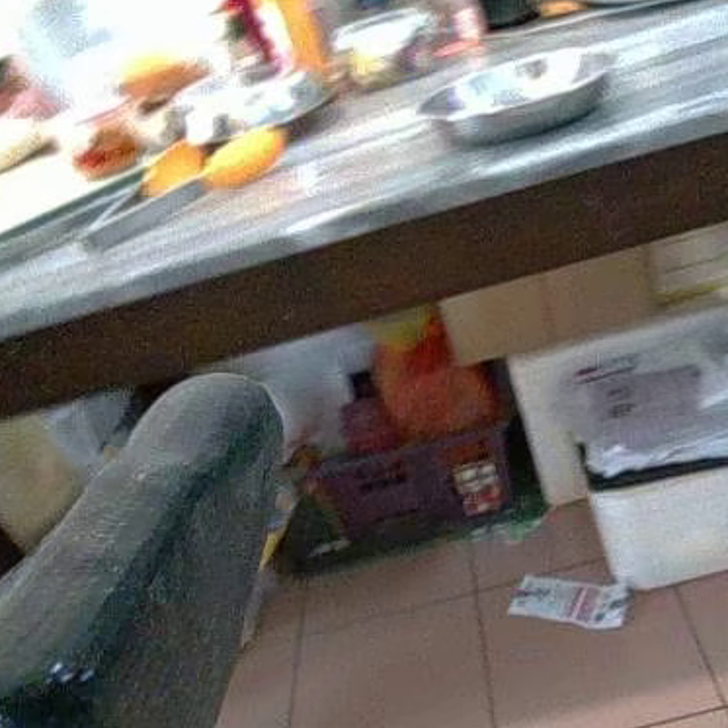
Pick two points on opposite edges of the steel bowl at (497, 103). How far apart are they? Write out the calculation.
Real span ~ 12.9 cm
Opposite edges: (431, 122), (608, 74)
Span in the image = sqrt((608 - 431)**2 + (122 - 74)**2) = 183 px
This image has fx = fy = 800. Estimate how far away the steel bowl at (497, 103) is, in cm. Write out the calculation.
Depth = focal length * real span / span in the image = 800 * 12.9 / 183 = 56.4 cm
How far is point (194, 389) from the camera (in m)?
0.096
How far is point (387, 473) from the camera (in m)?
1.226
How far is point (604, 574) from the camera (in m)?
1.149
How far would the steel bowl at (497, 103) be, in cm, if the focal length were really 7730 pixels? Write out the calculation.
Depth = focal length * real span / span in the image = 7730 * 12.9 / 183 = 544.9 cm
